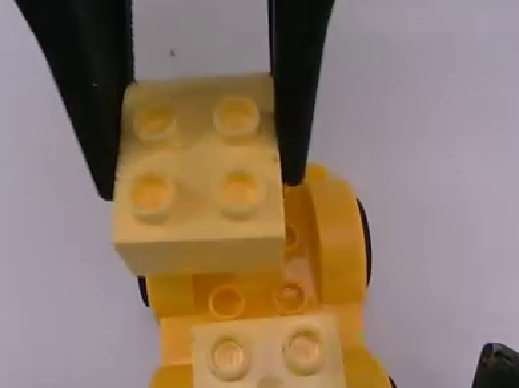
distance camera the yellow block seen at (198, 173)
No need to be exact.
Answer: 10 cm
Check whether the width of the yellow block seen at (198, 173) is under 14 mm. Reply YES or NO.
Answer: NO
